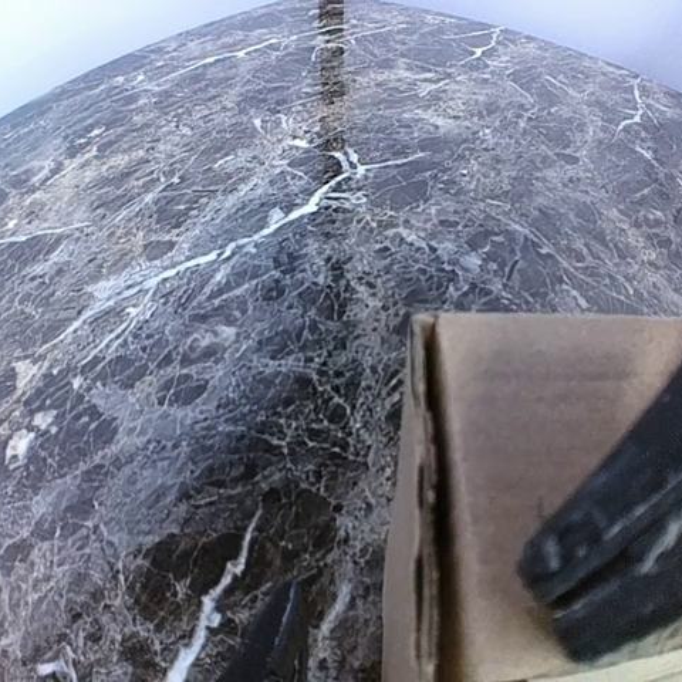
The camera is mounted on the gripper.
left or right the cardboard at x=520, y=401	right
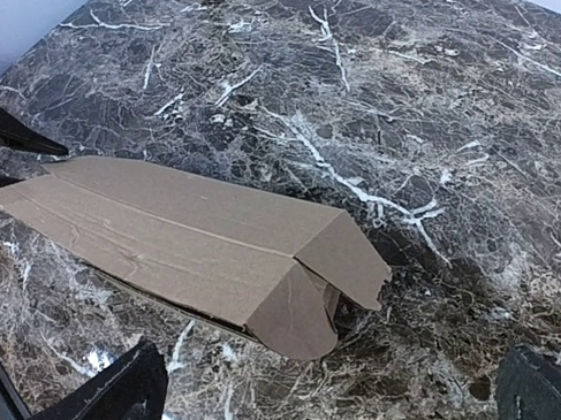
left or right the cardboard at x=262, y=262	left
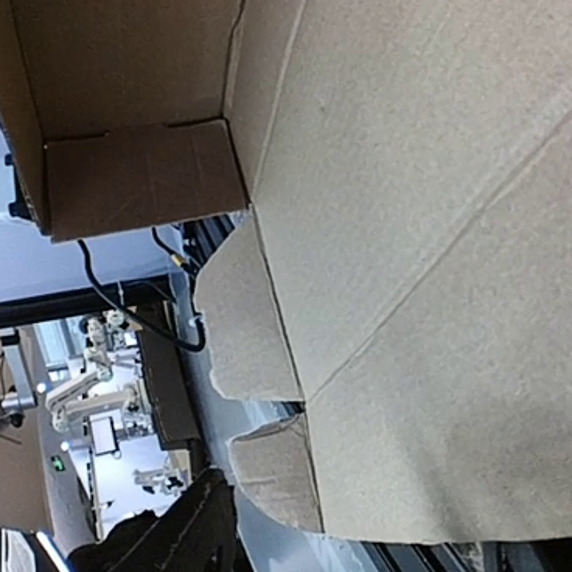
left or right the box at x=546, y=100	right
